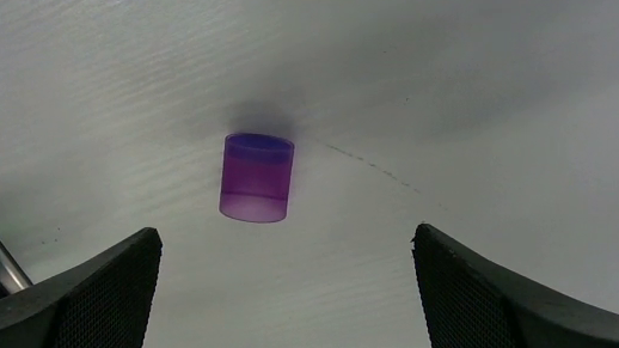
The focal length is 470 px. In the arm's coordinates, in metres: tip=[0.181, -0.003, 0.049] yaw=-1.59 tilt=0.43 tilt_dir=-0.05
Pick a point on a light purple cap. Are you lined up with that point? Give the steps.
Light purple cap: pixel (256, 158)
Spot straight below the gripper: (283, 187)
Offset right in the image ≈ -0.010 m
Offset up in the image ≈ 0.012 m
Image right, in the arm's axes = (cos(yaw), sin(yaw)) = (cos(-1.59), sin(-1.59)) = (-0.019, -1.000)
Image up, in the arm's axes = (-sin(yaw), cos(yaw)) = (1.000, -0.019)
Move = offset right × image right + offset up × image up = -0.010 × (-0.019, -1.000) + 0.012 × (1.000, -0.019) = (0.012, 0.010) m
Target = tip + move = (0.181, -0.003) + (0.012, 0.010) = (0.193, 0.007) m
Distance to move = √(0.012² + 0.010²) = 0.016 m
Lined up (within 0.02 m)? 0.016 < 0.02, so yes
